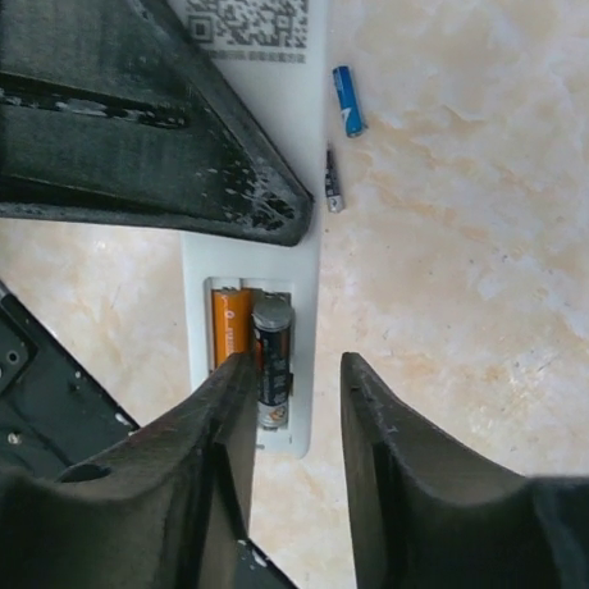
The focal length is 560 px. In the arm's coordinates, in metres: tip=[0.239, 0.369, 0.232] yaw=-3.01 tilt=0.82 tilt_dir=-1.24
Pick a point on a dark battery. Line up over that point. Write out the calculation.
Dark battery: at (274, 314)
Going straight down, the gripper lands at: (298, 358)
Offset right in the picture ≈ -0.004 m
Offset up in the picture ≈ 0.013 m
Picture right, in the arm's axes = (cos(yaw), sin(yaw)) = (cos(-3.01), sin(-3.01)) = (-0.991, -0.131)
Picture up, in the arm's axes = (-sin(yaw), cos(yaw)) = (0.131, -0.991)
Move = offset right · picture right + offset up · picture up = -0.004 · (-0.991, -0.131) + 0.013 · (0.131, -0.991) = (0.006, -0.012) m
New position = tip + move = (0.239, 0.369) + (0.006, -0.012) = (0.245, 0.357) m
Length of the move = √(0.006² + (-0.012)²) = 0.013 m
Lined up before moving (within 0.02 m)? 0.013 < 0.02, so yes
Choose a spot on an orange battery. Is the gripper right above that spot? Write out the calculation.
Orange battery: at (232, 300)
Going straight down, the gripper lands at: (298, 358)
Offset right in the picture ≈ -0.015 m
Offset up in the picture ≈ 0.016 m
Picture right, in the arm's axes = (cos(yaw), sin(yaw)) = (cos(-3.01), sin(-3.01)) = (-0.991, -0.131)
Picture up, in the arm's axes = (-sin(yaw), cos(yaw)) = (0.131, -0.991)
Move = offset right · picture right + offset up · picture up = -0.015 · (-0.991, -0.131) + 0.016 · (0.131, -0.991) = (0.017, -0.014) m
New position = tip + move = (0.239, 0.369) + (0.017, -0.014) = (0.256, 0.355) m
Length of the move = √(0.017² + (-0.014)²) = 0.022 m
Lined up (within 0.02 m)? 0.022 ≥ 0.02, so no
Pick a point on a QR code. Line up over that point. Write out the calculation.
QR code: at (247, 7)
Going straight down, the gripper lands at: (298, 358)
Offset right in the picture ≈ -0.003 m
Offset up in the picture ≈ 0.079 m
Picture right, in the arm's axes = (cos(yaw), sin(yaw)) = (cos(-3.01), sin(-3.01)) = (-0.991, -0.131)
Picture up, in the arm's axes = (-sin(yaw), cos(yaw)) = (0.131, -0.991)
Move = offset right · picture right + offset up · picture up = -0.003 · (-0.991, -0.131) + 0.079 · (0.131, -0.991) = (0.013, -0.078) m
New position = tip + move = (0.239, 0.369) + (0.013, -0.078) = (0.252, 0.291) m
Length of the move = √(0.013² + (-0.078)²) = 0.079 m
Lined up before moving (within 0.02 m)? 0.079 ≥ 0.02, so no
